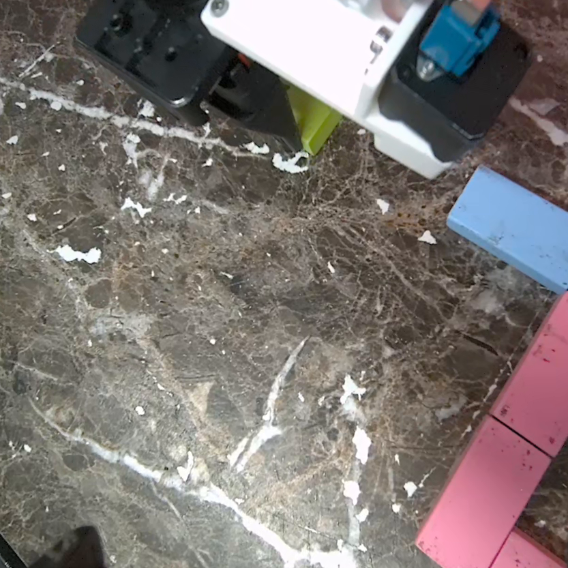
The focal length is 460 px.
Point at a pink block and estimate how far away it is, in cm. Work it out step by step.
Location: (498, 469)
Edges: (442, 567), (518, 436)
Size in pixels = sqrt((518 - 442)^2 + (567 - 436)^2) = 151 px
Real size ≈ 5.9 cm
Depth = focal length * real size / size in pixels = 460 * 5.9 / 151 = 18.0 cm
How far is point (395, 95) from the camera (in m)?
0.13
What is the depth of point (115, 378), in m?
0.25
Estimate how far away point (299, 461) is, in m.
0.23
